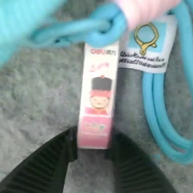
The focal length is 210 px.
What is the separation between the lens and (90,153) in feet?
0.414

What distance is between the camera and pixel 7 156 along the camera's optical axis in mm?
123

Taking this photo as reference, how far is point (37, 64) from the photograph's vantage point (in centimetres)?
11.8

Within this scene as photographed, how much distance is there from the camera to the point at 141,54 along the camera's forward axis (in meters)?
0.117

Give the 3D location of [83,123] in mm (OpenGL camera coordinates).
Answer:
(-7, -14, -113)

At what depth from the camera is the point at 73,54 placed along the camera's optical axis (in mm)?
119

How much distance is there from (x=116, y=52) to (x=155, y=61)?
2.4cm

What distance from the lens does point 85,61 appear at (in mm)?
108

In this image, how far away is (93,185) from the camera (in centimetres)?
12.9

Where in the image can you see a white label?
[149,46]

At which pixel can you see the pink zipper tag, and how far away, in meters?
[97,106], 0.113 meters

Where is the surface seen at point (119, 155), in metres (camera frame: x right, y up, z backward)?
(0.011, -0.029, -0.103)

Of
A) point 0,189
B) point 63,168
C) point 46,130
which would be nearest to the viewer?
point 0,189

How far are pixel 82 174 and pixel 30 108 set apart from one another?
5.0 cm

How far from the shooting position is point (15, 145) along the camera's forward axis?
122mm

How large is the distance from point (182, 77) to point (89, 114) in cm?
5.9

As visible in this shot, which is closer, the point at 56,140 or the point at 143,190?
the point at 143,190

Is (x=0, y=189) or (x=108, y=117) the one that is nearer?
(x=0, y=189)
